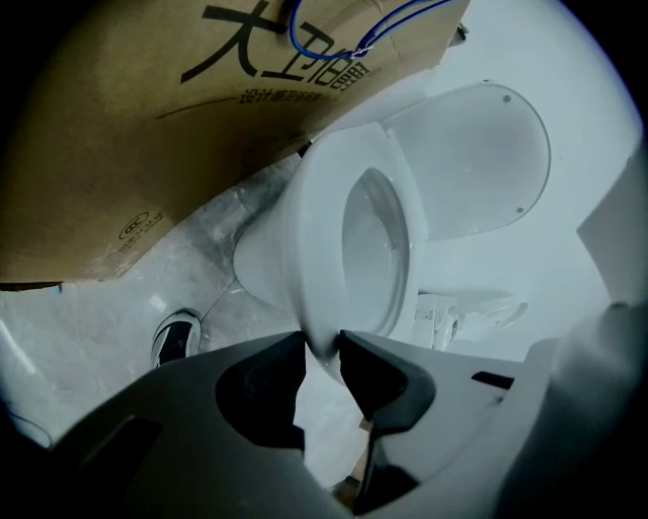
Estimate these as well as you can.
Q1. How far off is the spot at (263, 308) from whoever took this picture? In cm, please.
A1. 47.2 cm.

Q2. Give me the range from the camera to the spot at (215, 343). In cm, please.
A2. 35.6 cm.

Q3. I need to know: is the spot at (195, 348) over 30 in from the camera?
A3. No.

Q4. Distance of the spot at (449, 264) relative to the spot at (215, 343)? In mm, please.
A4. 1101 mm.

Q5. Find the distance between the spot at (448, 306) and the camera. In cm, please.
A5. 74.9 cm.

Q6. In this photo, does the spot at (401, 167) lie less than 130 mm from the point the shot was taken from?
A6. No.

